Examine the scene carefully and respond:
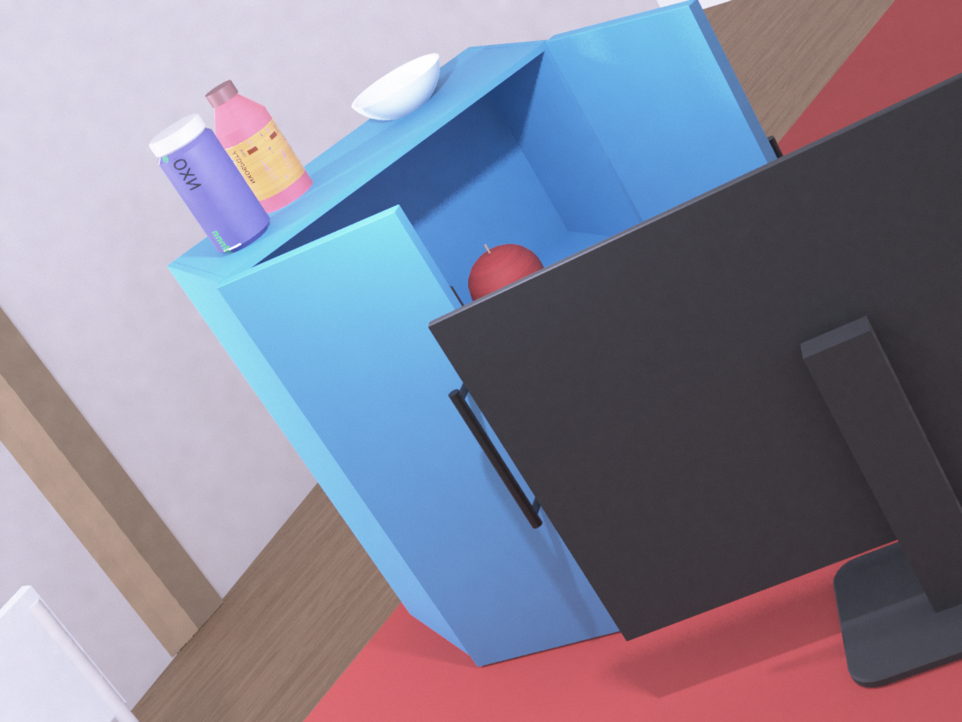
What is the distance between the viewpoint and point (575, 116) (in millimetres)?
1572

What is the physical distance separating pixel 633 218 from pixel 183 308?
115.35 inches

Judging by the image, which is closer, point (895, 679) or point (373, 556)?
point (895, 679)

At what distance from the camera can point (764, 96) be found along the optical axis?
17.791 ft

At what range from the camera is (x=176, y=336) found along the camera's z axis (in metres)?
4.334

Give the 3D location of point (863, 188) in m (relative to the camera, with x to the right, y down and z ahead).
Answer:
(0.285, -0.128, 1.140)

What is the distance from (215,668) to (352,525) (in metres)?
2.463

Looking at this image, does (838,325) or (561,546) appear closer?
(838,325)

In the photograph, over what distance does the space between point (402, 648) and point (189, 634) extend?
8.670ft

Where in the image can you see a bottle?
(257, 148)

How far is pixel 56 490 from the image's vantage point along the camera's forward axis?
156.31 inches

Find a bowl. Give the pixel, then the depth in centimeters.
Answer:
[406, 95], 154.2 centimeters

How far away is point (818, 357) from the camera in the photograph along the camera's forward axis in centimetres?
118.1

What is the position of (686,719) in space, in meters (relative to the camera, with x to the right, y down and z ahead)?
(0.181, 0.316, 1.351)

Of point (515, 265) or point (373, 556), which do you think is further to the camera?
point (373, 556)

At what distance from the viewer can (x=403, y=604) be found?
1.744 metres

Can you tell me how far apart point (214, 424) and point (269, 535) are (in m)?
0.369

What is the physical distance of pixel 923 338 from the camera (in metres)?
1.194

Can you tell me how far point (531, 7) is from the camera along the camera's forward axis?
579.5 cm
